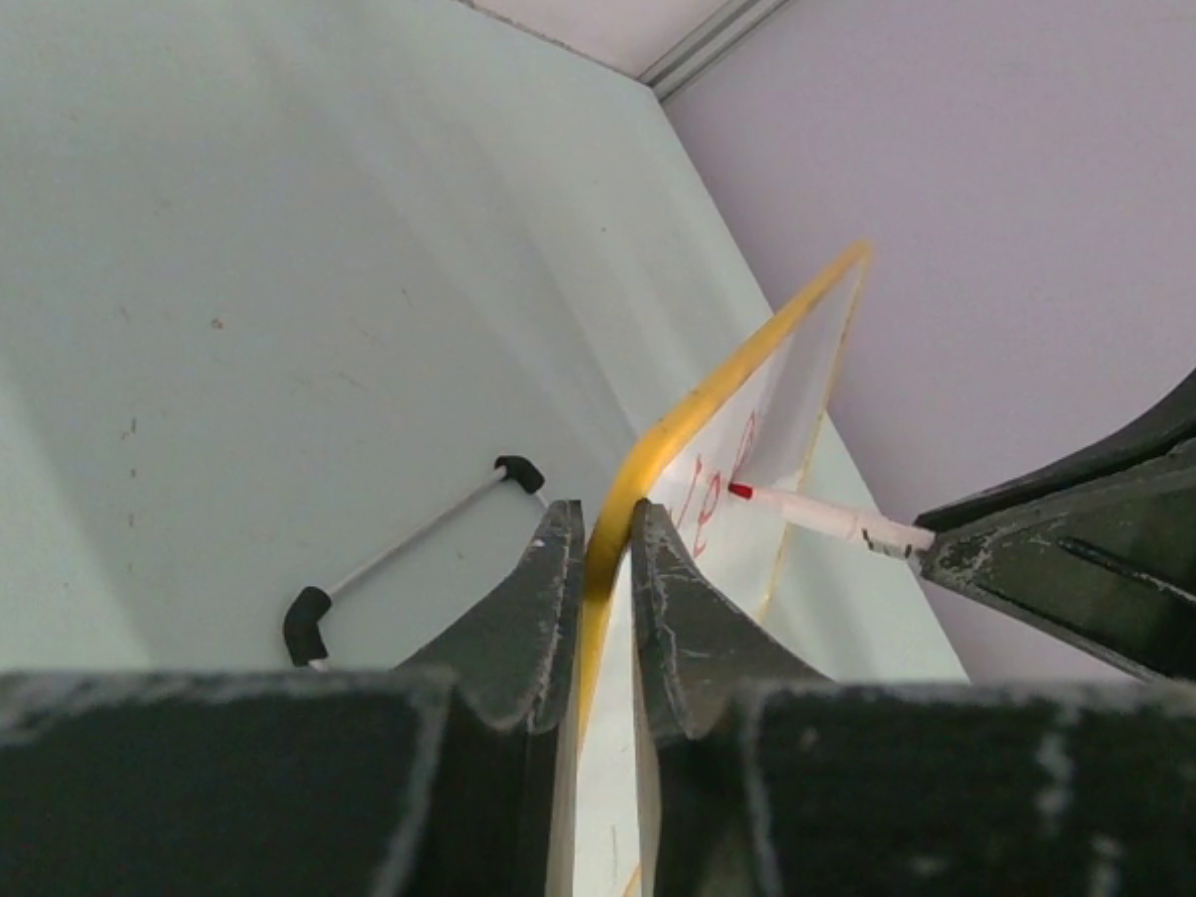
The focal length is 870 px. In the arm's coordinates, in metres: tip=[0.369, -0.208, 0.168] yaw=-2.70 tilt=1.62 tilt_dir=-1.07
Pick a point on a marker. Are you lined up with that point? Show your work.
Marker: at (892, 539)
Where the gripper would land if it went straight down: (156, 783)
Gap right in the image ≈ 0.102 m
Gap up in the image ≈ 0.048 m
Image right, in the arm's axes = (cos(yaw), sin(yaw)) = (cos(-2.70), sin(-2.70)) = (-0.904, -0.427)
Image up, in the arm's axes = (-sin(yaw), cos(yaw)) = (0.427, -0.904)
Move = gap right × image right + gap up × image up = 0.102 × (-0.904, -0.427) + 0.048 × (0.427, -0.904) = (-0.072, -0.087) m
New position = tip + move = (0.369, -0.208) + (-0.072, -0.087) = (0.297, -0.295) m
Length of the move = √((-0.072)² + (-0.087)²) = 0.113 m
Lined up (within 0.02 m)? 0.113 ≥ 0.02, so no
